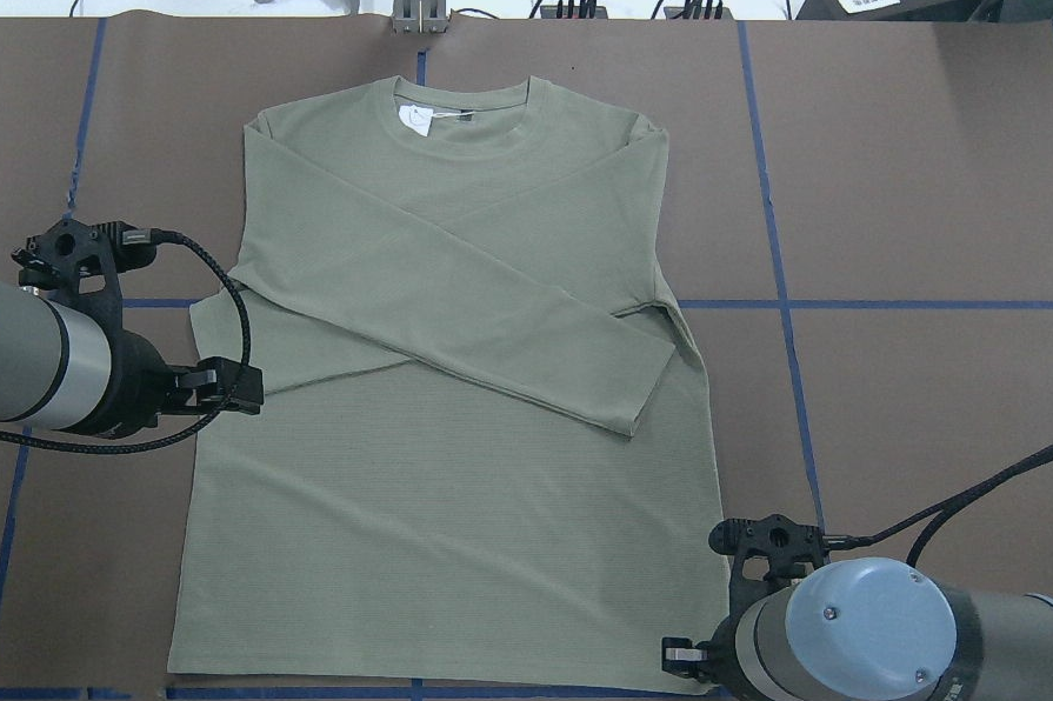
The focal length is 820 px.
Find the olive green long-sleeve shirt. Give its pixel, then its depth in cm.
(457, 386), 86.5 cm
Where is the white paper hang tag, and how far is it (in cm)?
(414, 117), 98.0 cm
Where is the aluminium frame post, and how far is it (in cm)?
(419, 6), 99.1 cm
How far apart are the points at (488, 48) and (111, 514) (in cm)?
70.8
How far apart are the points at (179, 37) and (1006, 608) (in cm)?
103.0
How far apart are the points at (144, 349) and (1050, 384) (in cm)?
90.5
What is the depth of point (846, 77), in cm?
102.0
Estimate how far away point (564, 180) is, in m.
0.947
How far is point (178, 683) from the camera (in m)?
0.759
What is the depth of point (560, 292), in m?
0.892
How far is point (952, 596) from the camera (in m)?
0.479
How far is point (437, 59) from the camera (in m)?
1.021
